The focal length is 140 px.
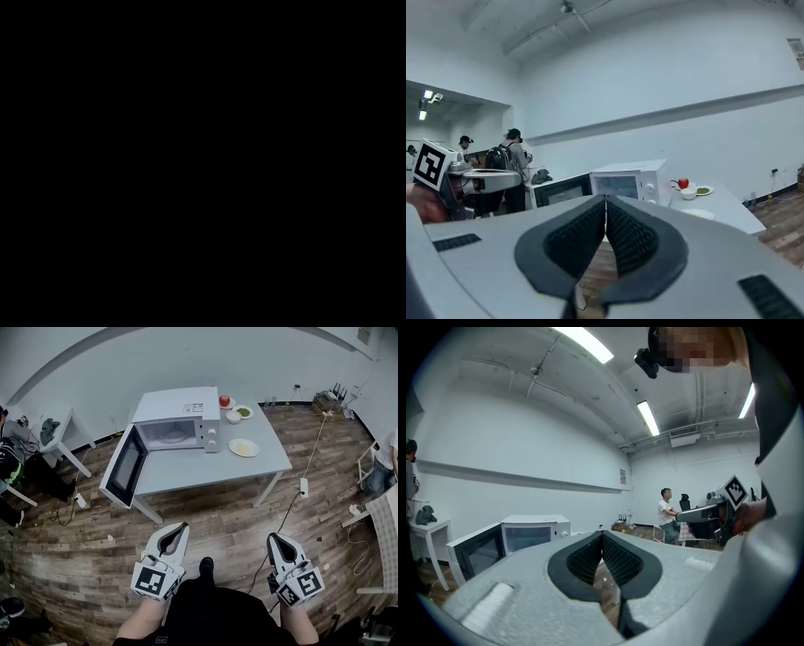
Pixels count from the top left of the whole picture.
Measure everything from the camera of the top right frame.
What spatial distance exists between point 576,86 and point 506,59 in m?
1.701

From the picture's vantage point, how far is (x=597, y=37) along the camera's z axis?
5.535ft

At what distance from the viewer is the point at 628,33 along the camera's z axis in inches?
59.69

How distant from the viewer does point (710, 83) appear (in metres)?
1.281

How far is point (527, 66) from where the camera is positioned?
2274 millimetres

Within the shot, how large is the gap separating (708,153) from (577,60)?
7.649ft

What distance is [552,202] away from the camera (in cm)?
71.5

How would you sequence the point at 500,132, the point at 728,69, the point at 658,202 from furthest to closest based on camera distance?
1. the point at 500,132
2. the point at 728,69
3. the point at 658,202

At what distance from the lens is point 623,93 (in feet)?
5.527

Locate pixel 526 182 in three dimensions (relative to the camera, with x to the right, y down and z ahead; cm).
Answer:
(-117.6, 38.0, 203.3)

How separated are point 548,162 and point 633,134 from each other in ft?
5.082

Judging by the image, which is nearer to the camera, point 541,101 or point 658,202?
point 658,202

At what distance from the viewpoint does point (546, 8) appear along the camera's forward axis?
49.20 inches

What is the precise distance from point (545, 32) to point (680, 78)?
7.428ft

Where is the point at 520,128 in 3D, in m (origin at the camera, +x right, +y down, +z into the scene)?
(-1.589, -0.531, 2.404)

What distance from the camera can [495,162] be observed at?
63.64 inches

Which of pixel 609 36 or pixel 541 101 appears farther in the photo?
pixel 541 101

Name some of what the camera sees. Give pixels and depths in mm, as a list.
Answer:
- microwave (628, 180): 983 mm
